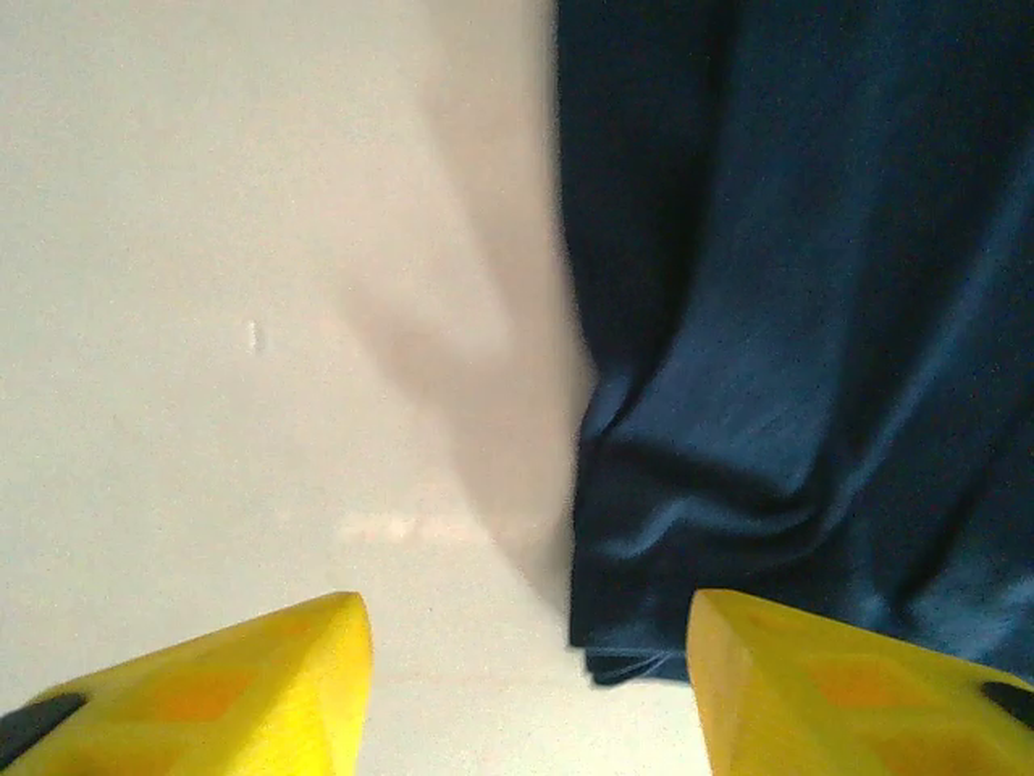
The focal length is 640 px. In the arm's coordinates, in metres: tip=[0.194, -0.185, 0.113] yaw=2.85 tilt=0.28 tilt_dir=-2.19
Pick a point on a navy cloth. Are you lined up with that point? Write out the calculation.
Navy cloth: pixel (798, 177)
Where the gripper would land: (496, 445)
Gap right in the image ≈ 0.081 m
Gap up in the image ≈ 0.074 m
Image right, in the arm's axes = (cos(yaw), sin(yaw)) = (cos(2.85), sin(2.85)) = (-0.958, 0.287)
Image up, in the arm's axes = (-sin(yaw), cos(yaw)) = (-0.287, -0.958)
Move = gap right * image right + gap up * image up = 0.081 * (-0.958, 0.287) + 0.074 * (-0.287, -0.958) = (-0.099, -0.048) m
Target = tip + move = (0.194, -0.185) + (-0.099, -0.048) = (0.095, -0.233) m
Distance to move = sqrt((-0.099)^2 + (-0.048)^2) = 0.110 m
Lined up (within 0.02 m)? 0.110 >= 0.02, so no
